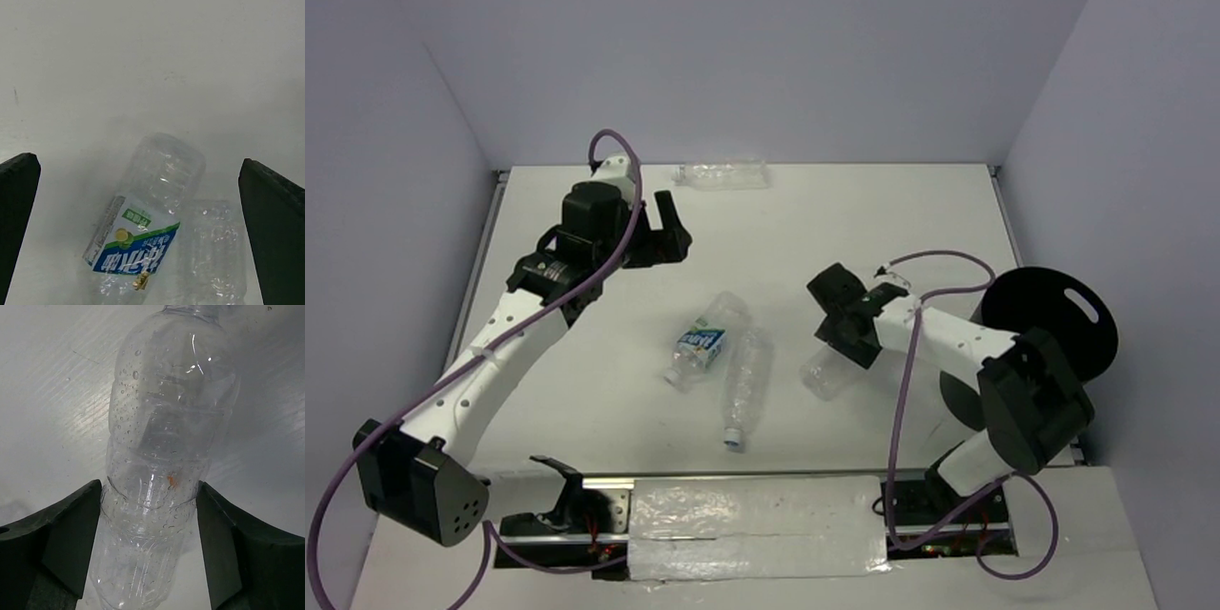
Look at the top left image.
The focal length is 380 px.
**Question:** Relative to my gripper, is the plain bottle at (215, 271) on the left or the right?
**Answer:** Confirmed: right.

**Question:** How far away along the pointing direction is the blue-and-white labelled bottle at (138, 242) from the gripper fingertips?
**Answer:** Roughly 0.042 meters ahead of the tips.

**Question:** By how much should the gripper move forward to bring its tips level with the plain bottle at (215, 271)?
**Answer:** 0.050 meters along the approach axis.

